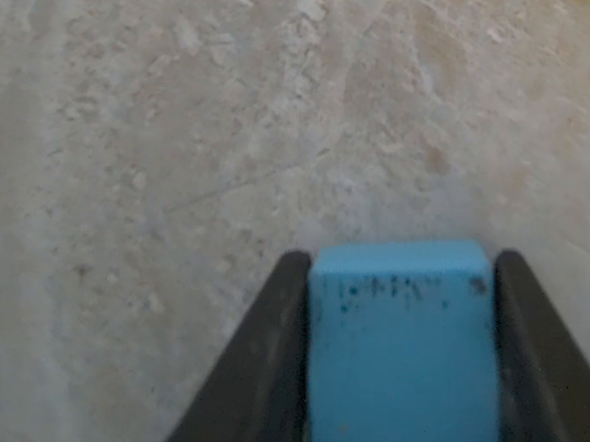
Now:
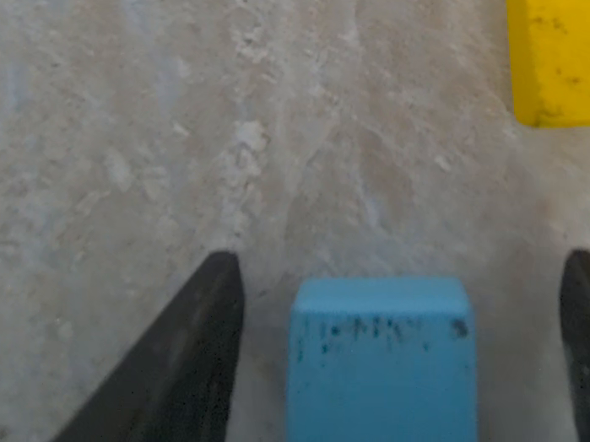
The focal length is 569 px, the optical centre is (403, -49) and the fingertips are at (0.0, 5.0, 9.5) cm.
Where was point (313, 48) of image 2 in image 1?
out of view
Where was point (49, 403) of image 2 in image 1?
[125, 246]
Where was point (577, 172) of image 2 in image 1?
out of view
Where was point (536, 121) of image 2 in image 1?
out of view
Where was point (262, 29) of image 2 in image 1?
out of view
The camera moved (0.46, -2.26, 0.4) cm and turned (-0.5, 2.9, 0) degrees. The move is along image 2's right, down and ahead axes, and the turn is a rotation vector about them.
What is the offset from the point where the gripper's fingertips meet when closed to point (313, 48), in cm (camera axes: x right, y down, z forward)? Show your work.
In image 1: out of view, so can't triangulate
Depth by eye ≈ 10.7 cm
Right of the camera = (x - centre x) * depth / focal length = (313 - 403) * 10.7 / 569 = -1.7 cm
Down from the camera = (y - centre y) * depth / focal length = (48 - (-49)) * 10.7 / 569 = 1.8 cm
Offset = (right, down, depth) - fingertips = (-1.7, 1.8, 10.7) - (0.0, 5.0, 9.5) = (-1.7, -3.2, 1.2) cm
Between the fingers? no
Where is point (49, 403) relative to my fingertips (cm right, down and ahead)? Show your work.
In image 1: (125, 246)
Lens distortion: small
Without the rotation = (125, 246) rotated by (0.5, -2.9, 0) degrees = (90, 247)
Disparity in y = 247 - 403 = -156 px
Pixels from centre = 247 - (-49) = 296 px
Depth = (focal length * move down - pixels from centre * move ahead) / disparity = (569 * (-2.26) - 296 * 0.4) / (-156) = (-1285.94 - 118.4) / (-156) = -1404.34 / (-156) = 9.0 cm
Right of the camera ≈ -5.6 cm
Down from the camera ≈ 6.8 cm
Offset = (right, down, depth) - fingertips = (-5.6, 6.8, 9.0) - (0.0, 5.0, 9.5) = (-5.6, 1.8, -0.5) cm
Between the fingers? no
